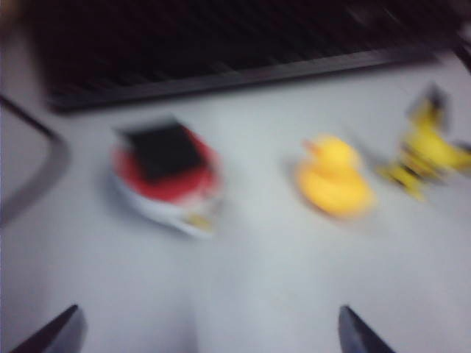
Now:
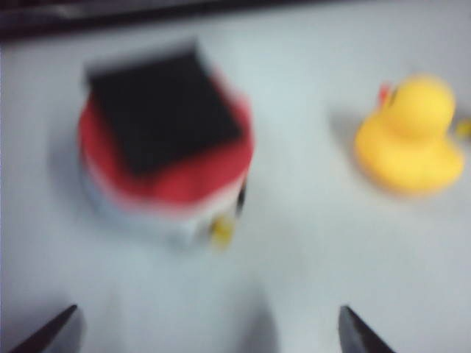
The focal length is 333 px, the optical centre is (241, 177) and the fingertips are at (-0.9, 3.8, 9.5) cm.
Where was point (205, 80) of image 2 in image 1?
[184, 136]
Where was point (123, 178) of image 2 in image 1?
[141, 182]
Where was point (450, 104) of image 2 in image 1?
[352, 153]
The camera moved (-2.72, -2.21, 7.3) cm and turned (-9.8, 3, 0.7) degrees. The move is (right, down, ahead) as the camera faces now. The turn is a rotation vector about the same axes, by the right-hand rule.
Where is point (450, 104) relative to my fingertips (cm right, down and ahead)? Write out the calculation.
Same point in image 1: (352, 153)
Lens distortion: small
Without the rotation = (352, 153) rotated by (9.8, -3, -0.7) degrees = (335, 94)
Disparity in x = 335 - 450 = -115 px
Pixels from centre = 335 - 241 = 94 px
Depth = (focal length · move right - pixels from centre · move ahead) / disparity = (333 · (-2.72) - 94 · 7.3) / (-115) = (-905.76 - 686.2) / (-115) = -1591.96 / (-115) = 13.8 cm
Right of the camera = (x - centre x) · depth / focal length = (450 - 241) · 13.8 / 333 = 8.7 cm
Down from the camera = (y - centre y) · depth / focal length = (104 - 177) · 13.8 / 333 = -3.0 cm
Offset = (right, down, depth) - fingertips = (8.7, -3.0, 13.8) - (-0.9, 3.8, 9.5) = (9.6, -6.8, 4.3) cm
If I closed now, would that point be between the fingertips? no
